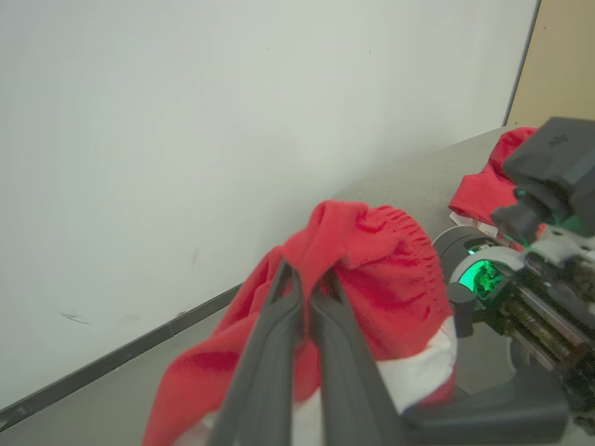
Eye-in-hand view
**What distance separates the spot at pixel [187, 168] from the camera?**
Maybe 60.7 cm.

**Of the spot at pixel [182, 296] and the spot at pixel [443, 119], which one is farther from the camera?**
Farther: the spot at pixel [443, 119]

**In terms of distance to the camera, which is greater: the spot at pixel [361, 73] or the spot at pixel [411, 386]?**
The spot at pixel [361, 73] is further away.

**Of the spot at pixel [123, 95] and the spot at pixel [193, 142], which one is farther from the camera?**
It would be the spot at pixel [193, 142].

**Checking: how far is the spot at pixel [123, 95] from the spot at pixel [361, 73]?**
Looks like 57.2 cm.

